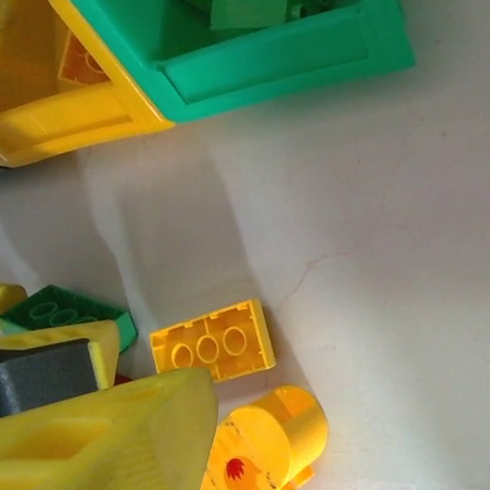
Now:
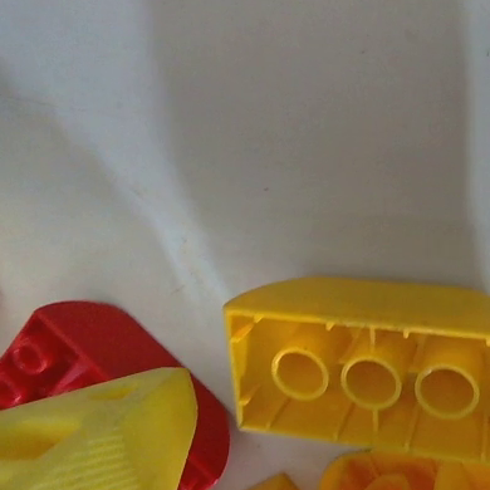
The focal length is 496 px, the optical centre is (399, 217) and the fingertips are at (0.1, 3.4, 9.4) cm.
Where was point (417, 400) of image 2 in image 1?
[224, 349]
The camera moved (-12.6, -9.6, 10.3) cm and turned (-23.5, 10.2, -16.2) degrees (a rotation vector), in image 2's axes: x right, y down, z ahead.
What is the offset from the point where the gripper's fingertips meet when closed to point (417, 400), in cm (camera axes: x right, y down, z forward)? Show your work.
In image 1: (224, 349)
Lens distortion: small
Corrected for the turn = (224, 349) rotated by (23.5, -10.2, 16.2) degrees = (114, 74)
Disparity in y = 74 - 400 = -326 px
Pixels from centre = 74 - 217 = -143 px
Depth = (focal length · move down - pixels from centre · move ahead) / disparity = (496 · (-9.6) - (-143) · 10.3) / (-326) = (-4761.6 - (-1472.9)) / (-326) = -3288.7 / (-326) = 10.1 cm
Right of the camera = (x - centre x) · depth / focal length = (417 - 399) · 10.1 / 496 = 0.4 cm
Down from the camera = (y - centre y) · depth / focal length = (400 - 217) · 10.1 / 496 = 3.7 cm
Offset = (right, down, depth) - fingertips = (0.4, 3.7, 10.1) - (0.1, 3.4, 9.4) = (0.3, 0.3, 0.7) cm
Between the fingers? yes
